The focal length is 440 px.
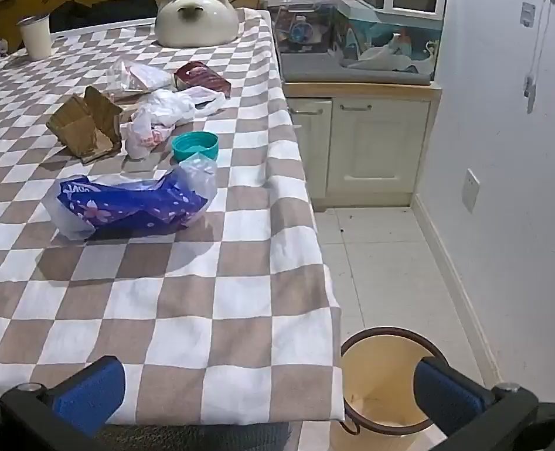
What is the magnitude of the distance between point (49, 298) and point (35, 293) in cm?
1.6

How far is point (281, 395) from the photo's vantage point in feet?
0.760

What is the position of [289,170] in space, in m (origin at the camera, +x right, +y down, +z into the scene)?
(0.012, -0.051, 0.409)

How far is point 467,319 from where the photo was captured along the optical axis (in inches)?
46.43

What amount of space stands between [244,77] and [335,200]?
999mm

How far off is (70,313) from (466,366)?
110.1 cm

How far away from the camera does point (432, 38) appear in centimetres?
127.7

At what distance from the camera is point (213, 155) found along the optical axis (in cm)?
43.8

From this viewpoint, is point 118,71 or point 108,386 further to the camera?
point 118,71

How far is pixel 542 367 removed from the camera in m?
0.797

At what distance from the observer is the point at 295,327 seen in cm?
26.6

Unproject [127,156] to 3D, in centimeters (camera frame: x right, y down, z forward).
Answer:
(-16.3, -7.7, 45.5)

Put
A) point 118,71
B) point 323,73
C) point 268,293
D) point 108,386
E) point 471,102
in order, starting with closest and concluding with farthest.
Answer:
point 108,386, point 268,293, point 118,71, point 471,102, point 323,73

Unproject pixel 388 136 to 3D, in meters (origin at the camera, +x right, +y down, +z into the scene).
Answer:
(0.383, -0.310, 1.459)

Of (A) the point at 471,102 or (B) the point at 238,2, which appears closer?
(A) the point at 471,102

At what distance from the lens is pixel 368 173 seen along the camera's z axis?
155.0 centimetres

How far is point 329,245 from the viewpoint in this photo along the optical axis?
4.851 ft

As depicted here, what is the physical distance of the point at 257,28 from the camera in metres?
0.885

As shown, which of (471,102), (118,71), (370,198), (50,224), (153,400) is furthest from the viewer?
(370,198)

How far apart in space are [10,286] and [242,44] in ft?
2.248

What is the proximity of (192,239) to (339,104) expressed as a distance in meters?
1.138

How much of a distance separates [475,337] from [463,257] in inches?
9.74

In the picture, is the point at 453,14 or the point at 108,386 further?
the point at 453,14
